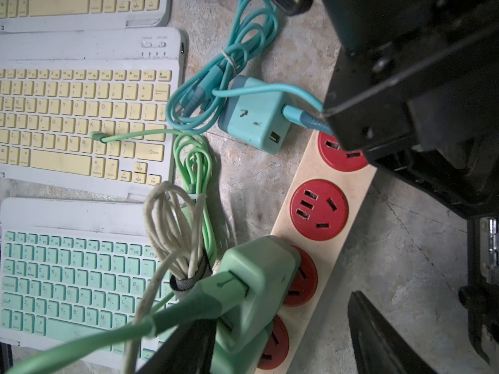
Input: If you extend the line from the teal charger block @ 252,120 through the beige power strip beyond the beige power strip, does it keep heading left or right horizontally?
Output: Right
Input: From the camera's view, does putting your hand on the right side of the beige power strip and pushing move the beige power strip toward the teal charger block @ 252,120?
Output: Yes
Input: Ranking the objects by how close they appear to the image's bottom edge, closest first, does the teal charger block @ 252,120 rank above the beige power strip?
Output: No
